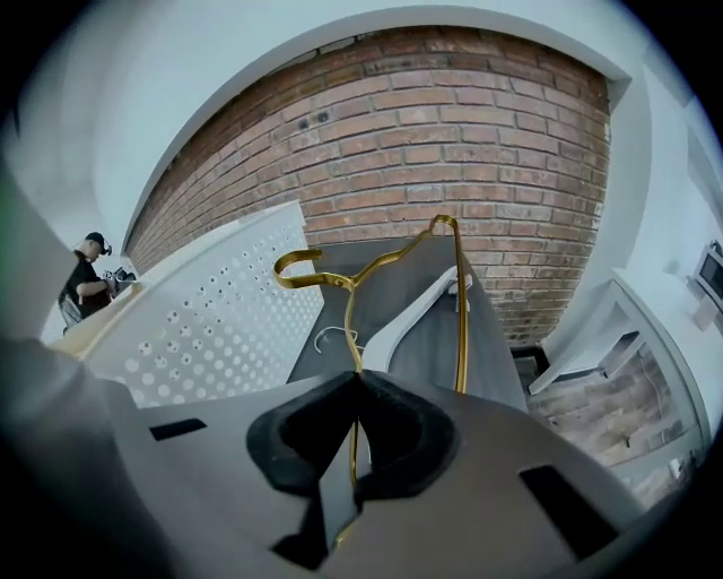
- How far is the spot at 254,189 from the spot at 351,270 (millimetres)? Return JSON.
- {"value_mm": 566}
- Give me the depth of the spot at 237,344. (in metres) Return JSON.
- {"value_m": 0.152}
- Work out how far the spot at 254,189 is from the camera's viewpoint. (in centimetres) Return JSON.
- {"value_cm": 59.9}
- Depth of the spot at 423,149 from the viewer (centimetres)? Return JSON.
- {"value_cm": 40.7}
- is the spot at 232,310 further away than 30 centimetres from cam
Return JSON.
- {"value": false}
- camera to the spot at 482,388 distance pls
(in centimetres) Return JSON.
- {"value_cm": 16.8}
